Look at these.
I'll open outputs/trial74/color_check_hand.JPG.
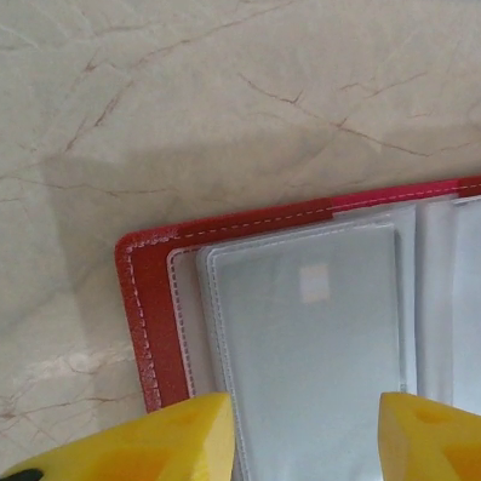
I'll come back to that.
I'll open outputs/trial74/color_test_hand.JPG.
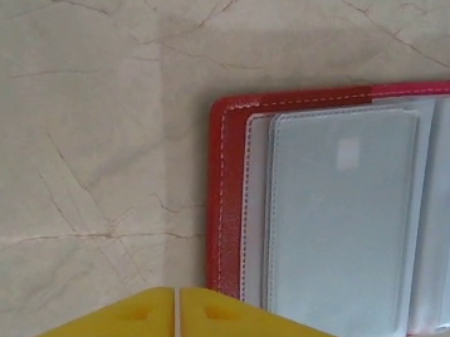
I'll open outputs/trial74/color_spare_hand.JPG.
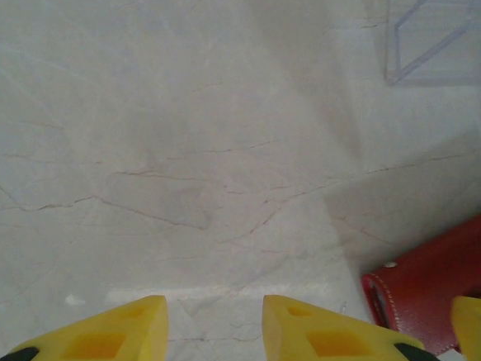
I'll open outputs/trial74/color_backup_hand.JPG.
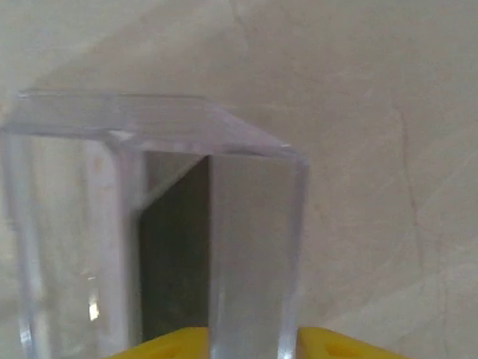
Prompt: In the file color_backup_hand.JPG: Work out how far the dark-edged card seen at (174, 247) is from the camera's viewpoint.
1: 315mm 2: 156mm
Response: 2

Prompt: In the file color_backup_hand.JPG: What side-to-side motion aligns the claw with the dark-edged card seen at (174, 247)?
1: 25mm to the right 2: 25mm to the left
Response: 2

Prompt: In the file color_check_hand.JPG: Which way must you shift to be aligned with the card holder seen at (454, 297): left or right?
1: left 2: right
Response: 2

